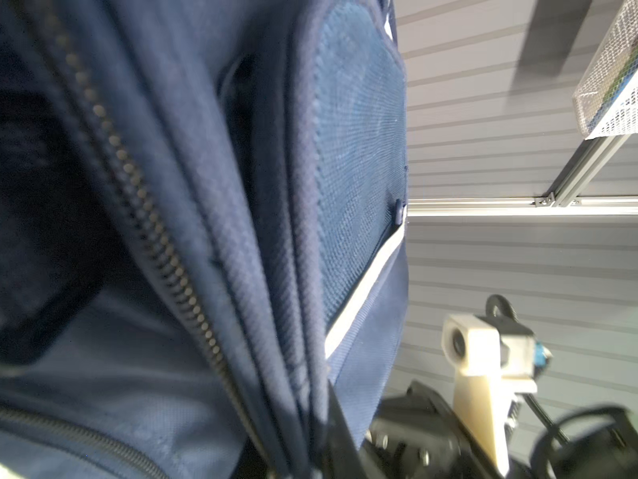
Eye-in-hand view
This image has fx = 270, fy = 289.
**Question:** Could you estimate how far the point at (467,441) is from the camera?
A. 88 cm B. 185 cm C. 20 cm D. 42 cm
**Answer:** C

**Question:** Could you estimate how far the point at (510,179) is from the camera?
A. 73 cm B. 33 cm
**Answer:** A

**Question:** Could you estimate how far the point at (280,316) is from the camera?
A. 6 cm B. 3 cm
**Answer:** A

